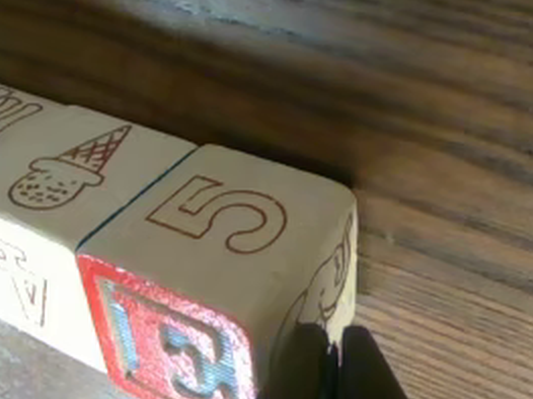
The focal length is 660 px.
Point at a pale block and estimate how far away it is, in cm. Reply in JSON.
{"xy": [219, 262], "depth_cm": 9.1}
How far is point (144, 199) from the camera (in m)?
0.103
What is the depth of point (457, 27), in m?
0.086
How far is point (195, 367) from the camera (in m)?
0.093
